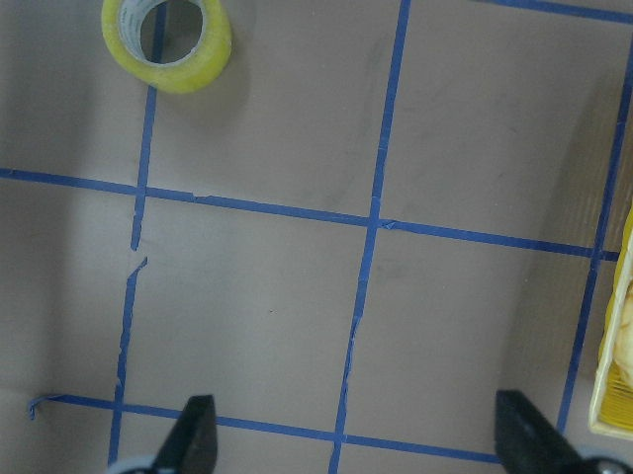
camera depth of the spot at (462, 453): 0.497 meters
straight-line distance the spot at (291, 56) to the spot at (619, 224): 0.378 meters
camera range to the spot at (619, 224): 0.471 meters
depth at the spot at (114, 95): 0.468 meters
the spot at (291, 56) observed depth: 0.462 meters
3D dist the spot at (158, 163) to the spot at (134, 374): 0.228 meters
depth of the spot at (134, 374): 0.494 meters
